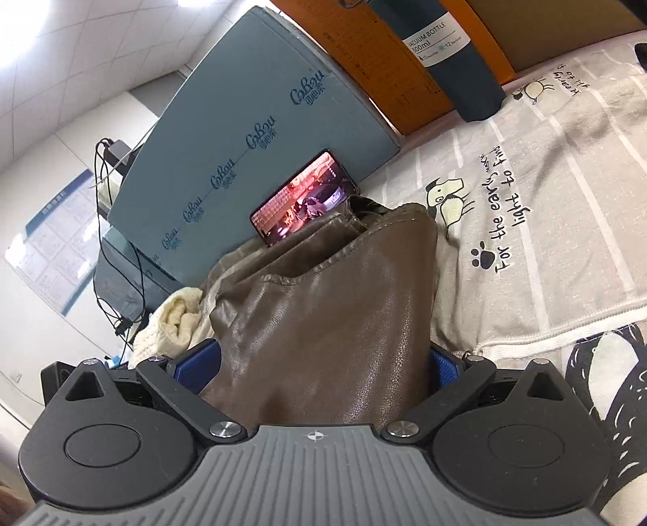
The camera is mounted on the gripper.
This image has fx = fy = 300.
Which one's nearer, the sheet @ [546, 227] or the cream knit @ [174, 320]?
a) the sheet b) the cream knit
a

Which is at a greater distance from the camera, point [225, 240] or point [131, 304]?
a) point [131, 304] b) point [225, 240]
a

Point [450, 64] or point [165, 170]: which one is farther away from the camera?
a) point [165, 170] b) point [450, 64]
a

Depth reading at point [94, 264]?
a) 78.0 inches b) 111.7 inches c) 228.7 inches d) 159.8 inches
a

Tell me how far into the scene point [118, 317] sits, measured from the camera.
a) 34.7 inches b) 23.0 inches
a

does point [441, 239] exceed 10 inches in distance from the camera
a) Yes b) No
b

